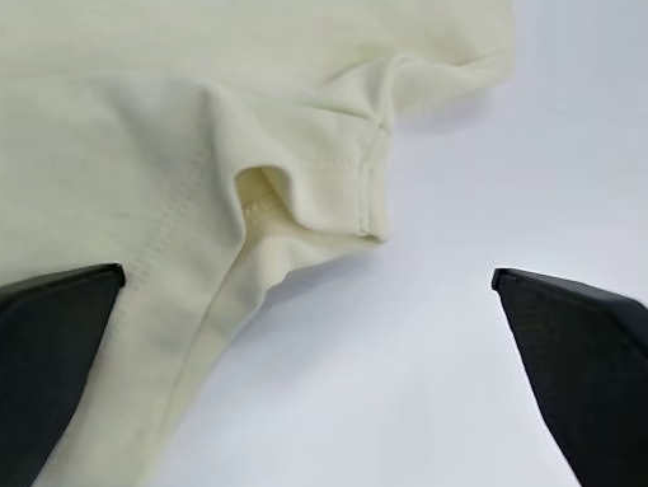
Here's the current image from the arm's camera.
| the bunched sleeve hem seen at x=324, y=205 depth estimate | 10 centimeters. |
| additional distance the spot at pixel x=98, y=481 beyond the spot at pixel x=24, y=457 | 2 centimeters. |
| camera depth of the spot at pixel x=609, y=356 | 6 centimeters. |
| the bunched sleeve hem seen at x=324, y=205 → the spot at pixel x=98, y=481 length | 9 centimeters. |
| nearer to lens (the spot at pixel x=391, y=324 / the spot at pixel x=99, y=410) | The spot at pixel x=99, y=410. |
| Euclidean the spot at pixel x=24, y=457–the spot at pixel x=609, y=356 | 10 centimeters. |
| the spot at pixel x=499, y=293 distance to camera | 10 centimeters. |
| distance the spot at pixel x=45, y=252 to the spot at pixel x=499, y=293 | 11 centimeters. |
